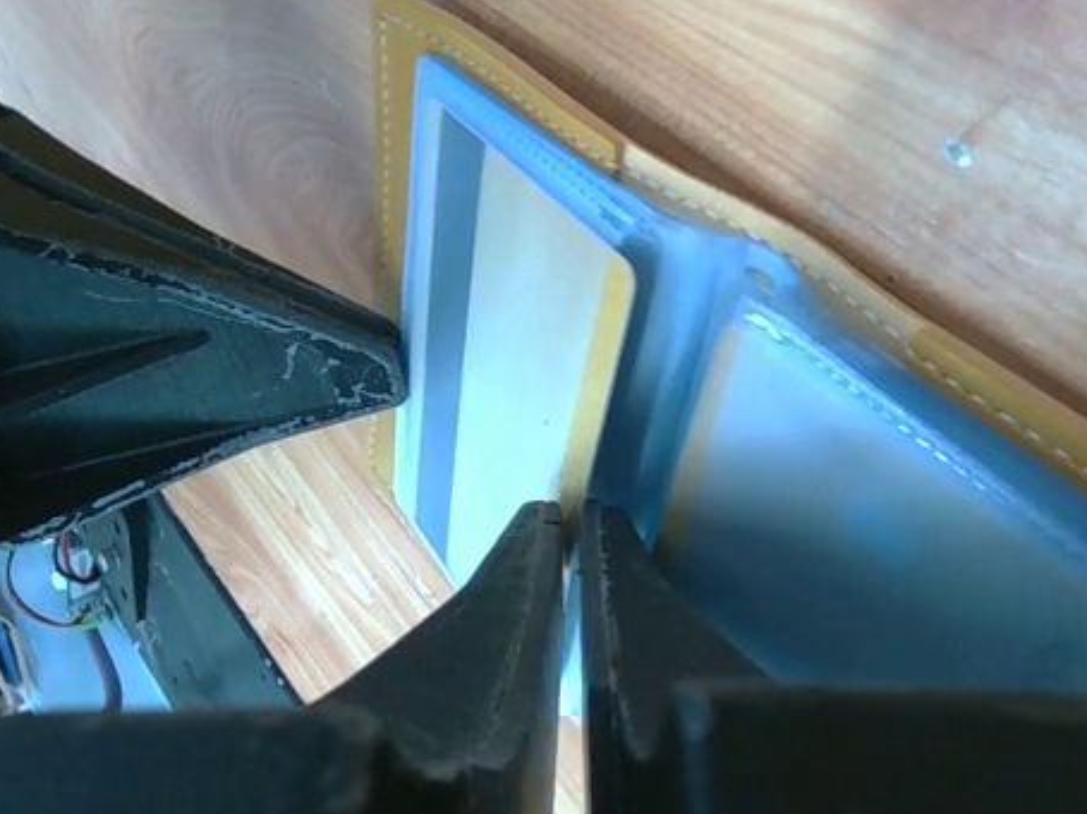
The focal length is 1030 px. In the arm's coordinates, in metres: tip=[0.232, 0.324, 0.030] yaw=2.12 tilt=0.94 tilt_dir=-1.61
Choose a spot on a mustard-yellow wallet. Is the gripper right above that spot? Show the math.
Mustard-yellow wallet: at (913, 530)
Where the gripper would land: (619, 488)
Gap right in the image ≈ 0.057 m
Gap up in the image ≈ 0.022 m (as if seen from straight overhead; perspective puts the point's pixel below the landing spot)
Image right, in the arm's axes = (cos(yaw), sin(yaw)) = (cos(2.12), sin(2.12)) = (-0.522, 0.853)
Image up, in the arm's axes = (-sin(yaw), cos(yaw)) = (-0.853, -0.522)
Move = gap right * image right + gap up * image up = 0.057 * (-0.522, 0.853) + 0.022 * (-0.853, -0.522) = (-0.049, 0.037) m
Target = tip + move = (0.232, 0.324) + (-0.049, 0.037) = (0.183, 0.361) m
Length of the move = sqrt((-0.049)^2 + 0.037^2) = 0.061 m
Lined up (within 0.02 m)? 0.061 >= 0.02, so no
